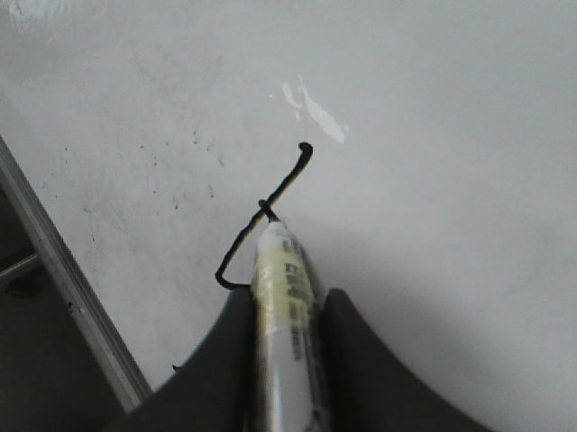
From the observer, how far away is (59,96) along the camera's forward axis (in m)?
0.266

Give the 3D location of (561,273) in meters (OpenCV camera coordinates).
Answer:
(0.074, 0.018, 0.123)

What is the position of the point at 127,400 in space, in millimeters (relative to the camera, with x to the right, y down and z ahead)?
(-80, 95, 217)

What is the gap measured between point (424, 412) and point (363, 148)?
10.5 centimetres

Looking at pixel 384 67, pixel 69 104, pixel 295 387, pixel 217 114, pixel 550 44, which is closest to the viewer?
pixel 295 387

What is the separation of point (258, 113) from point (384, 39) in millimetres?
58

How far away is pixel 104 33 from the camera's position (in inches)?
9.53

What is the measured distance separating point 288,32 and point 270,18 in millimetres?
12

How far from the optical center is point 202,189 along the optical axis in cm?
19.9

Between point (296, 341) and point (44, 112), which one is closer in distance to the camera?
point (296, 341)

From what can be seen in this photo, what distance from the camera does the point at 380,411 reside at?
65 mm

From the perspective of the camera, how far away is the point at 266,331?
92 mm

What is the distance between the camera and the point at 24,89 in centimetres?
29.0

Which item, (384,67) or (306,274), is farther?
(384,67)

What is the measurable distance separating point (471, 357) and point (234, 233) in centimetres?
10.1

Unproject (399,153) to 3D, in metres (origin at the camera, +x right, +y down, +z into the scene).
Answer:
(0.036, -0.018, 0.149)

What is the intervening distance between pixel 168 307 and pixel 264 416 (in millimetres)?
142

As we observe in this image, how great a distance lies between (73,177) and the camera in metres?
0.256

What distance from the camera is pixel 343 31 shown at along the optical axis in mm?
162

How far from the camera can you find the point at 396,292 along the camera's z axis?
0.489ft

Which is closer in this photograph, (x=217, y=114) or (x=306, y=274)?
(x=306, y=274)

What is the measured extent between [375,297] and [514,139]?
67 mm

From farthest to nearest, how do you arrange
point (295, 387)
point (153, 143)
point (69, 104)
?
point (69, 104) > point (153, 143) > point (295, 387)
